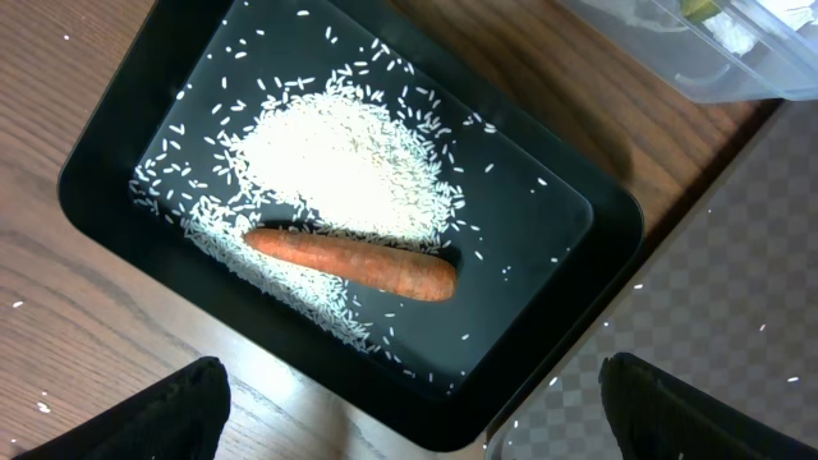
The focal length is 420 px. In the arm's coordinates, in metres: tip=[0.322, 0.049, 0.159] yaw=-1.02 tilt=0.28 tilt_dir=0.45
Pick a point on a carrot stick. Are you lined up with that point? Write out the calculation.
Carrot stick: at (413, 275)
Going straight down, the gripper lands at: (403, 237)
Gap right in the image ≈ 0.007 m
Gap up in the image ≈ -0.018 m
Image right, in the arm's axes = (cos(yaw), sin(yaw)) = (cos(-1.02), sin(-1.02)) = (0.523, -0.852)
Image up, in the arm's axes = (-sin(yaw), cos(yaw)) = (0.852, 0.523)
Move = gap right × image right + gap up × image up = 0.007 × (0.523, -0.852) + (-0.018) × (0.852, 0.523) = (-0.012, -0.015) m
Goal = tip + move = (0.322, 0.049) + (-0.012, -0.015) = (0.310, 0.034) m
Length of the move = √((-0.012)² + (-0.015)²) = 0.019 m
Lined up (within 0.02 m)? 0.019 < 0.02, so yes
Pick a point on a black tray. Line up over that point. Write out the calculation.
Black tray: at (529, 312)
Going straight down, the gripper lands at: (403, 237)
Gap right in the image ≈ 0.081 m
Gap up in the image ≈ -0.047 m
Image right, in the arm's axes = (cos(yaw), sin(yaw)) = (cos(-1.02), sin(-1.02)) = (0.523, -0.852)
Image up, in the arm's axes = (-sin(yaw), cos(yaw)) = (0.852, 0.523)
Move = gap right × image right + gap up × image up = 0.081 × (0.523, -0.852) + (-0.047) × (0.852, 0.523) = (0.002, -0.094) m
Goal = tip + move = (0.322, 0.049) + (0.002, -0.094) = (0.324, -0.045) m
Length of the move = √(0.002² + (-0.094)²) = 0.094 m
Lined up before the move (within 0.02 m)? 0.094 ≥ 0.02, so no
